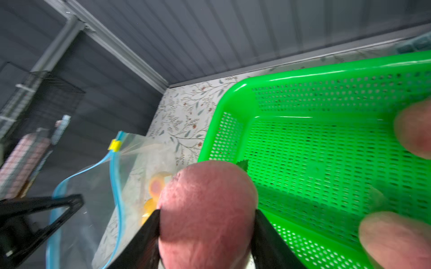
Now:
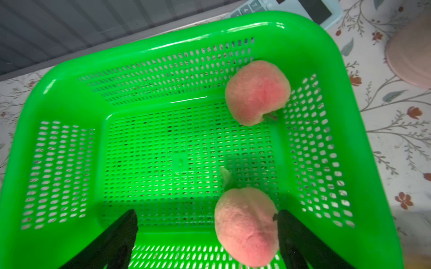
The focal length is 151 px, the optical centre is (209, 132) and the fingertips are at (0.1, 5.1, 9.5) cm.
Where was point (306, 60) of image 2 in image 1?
out of view
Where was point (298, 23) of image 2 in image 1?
out of view
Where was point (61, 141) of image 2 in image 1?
[228, 127]
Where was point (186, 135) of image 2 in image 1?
[327, 149]
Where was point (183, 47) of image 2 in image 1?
[346, 75]
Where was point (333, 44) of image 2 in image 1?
out of view
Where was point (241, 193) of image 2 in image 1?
[407, 219]
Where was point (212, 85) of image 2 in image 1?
[367, 109]
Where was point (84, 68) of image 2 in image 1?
[260, 82]
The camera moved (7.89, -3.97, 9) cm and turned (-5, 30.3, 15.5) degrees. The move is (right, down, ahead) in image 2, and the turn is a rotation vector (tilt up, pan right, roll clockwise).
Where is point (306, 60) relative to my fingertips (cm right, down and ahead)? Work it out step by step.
In image 1: out of view, so can't triangulate
Estimated depth ≈ 15.8 cm
Right of the camera ≈ 10.3 cm
Down from the camera ≈ -7.1 cm
From the fingertips = (right, down, depth) - fingertips = (10.3, -7.1, 15.8) - (0.1, 5.1, 9.5) = (10.2, -12.2, 6.3) cm
Would the fingertips close on that exact spot? no
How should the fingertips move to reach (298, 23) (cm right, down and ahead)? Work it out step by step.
In image 1: out of view, so can't triangulate
Estimated depth ≈ 15.0 cm
Right of the camera ≈ 8.9 cm
Down from the camera ≈ -10.1 cm
From the fingertips = (right, down, depth) - fingertips = (8.9, -10.1, 15.0) - (0.1, 5.1, 9.5) = (8.8, -15.2, 5.5) cm
Would the fingertips close on that exact spot? no
